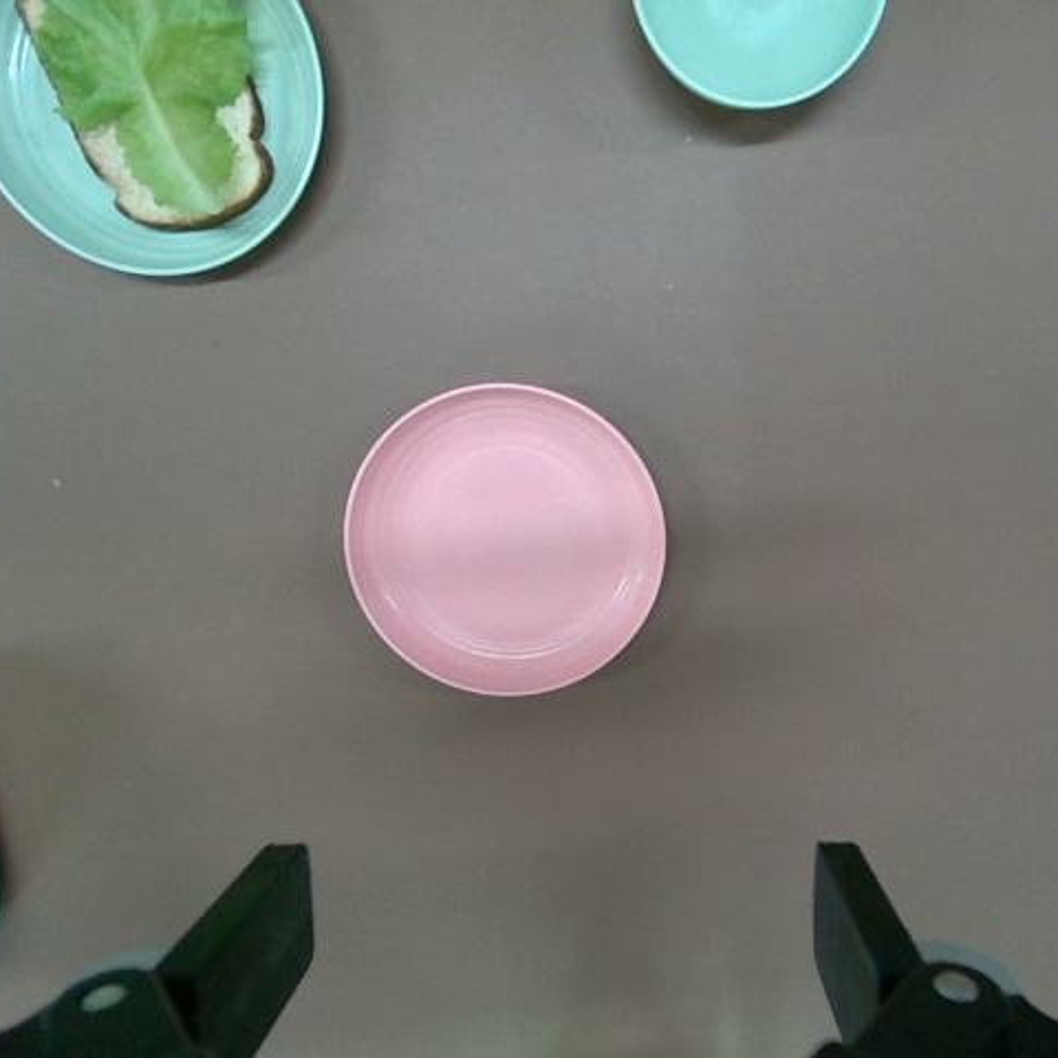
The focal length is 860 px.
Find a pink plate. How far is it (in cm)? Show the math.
Position in the image: (505, 541)
Opposite edges: (344, 540), (666, 540)
Apparent span = 666 - 344 = 322 px
Actual span ~ 20.0 cm
Depth = focal length * actual span / apparent span = 860 * 20.0 / 322 = 53.4 cm
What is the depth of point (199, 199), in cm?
46.0
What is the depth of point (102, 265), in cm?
50.9
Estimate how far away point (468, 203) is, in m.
0.506
